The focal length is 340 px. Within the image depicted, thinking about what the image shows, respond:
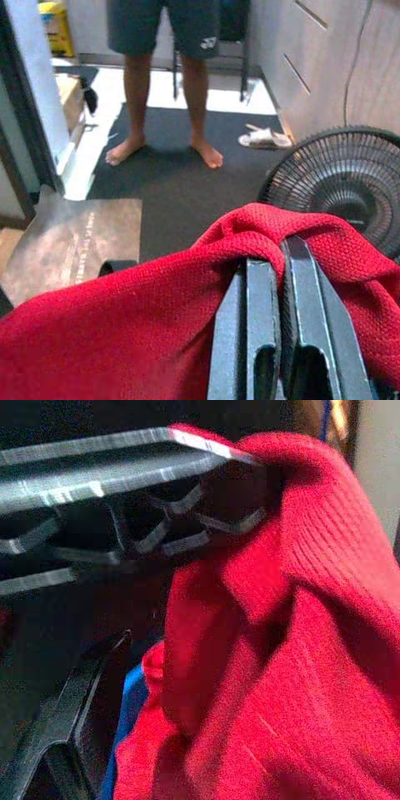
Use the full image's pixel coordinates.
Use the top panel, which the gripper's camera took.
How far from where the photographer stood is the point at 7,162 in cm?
96.3

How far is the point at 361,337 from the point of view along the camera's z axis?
10.1 centimetres

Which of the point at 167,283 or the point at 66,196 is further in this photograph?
the point at 66,196

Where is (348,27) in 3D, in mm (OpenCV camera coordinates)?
(467, -542, 1028)

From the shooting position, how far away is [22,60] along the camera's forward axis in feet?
3.135

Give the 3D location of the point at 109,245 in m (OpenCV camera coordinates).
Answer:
(-0.274, 0.141, 1.065)

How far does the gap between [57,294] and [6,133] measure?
37.99 inches

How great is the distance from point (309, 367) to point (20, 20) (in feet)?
3.723

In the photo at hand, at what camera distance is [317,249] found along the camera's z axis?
3.99 inches

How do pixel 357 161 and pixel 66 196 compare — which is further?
pixel 66 196

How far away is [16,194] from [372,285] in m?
1.087

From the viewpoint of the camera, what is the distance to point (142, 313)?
108 mm

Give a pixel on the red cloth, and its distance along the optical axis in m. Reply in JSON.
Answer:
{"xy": [127, 326], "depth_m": 0.112}

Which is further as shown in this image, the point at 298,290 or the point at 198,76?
the point at 198,76

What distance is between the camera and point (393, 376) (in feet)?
0.325

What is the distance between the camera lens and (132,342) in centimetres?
11.4

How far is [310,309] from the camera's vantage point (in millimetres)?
74

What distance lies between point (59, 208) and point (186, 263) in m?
1.158
